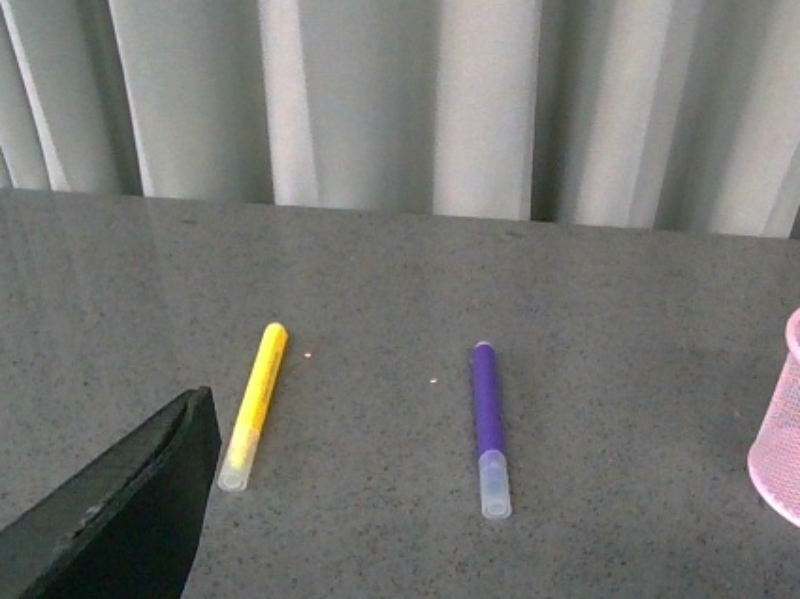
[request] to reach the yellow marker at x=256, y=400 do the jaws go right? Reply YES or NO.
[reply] NO
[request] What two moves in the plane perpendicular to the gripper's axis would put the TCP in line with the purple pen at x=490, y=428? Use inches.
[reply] 0.8 inches to the right, 9.0 inches down
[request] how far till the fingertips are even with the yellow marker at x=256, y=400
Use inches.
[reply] 10.4 inches
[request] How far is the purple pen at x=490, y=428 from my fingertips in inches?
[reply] 13.3 inches
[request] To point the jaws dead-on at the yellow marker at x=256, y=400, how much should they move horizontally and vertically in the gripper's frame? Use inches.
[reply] 4.5 inches to the left, 8.7 inches down
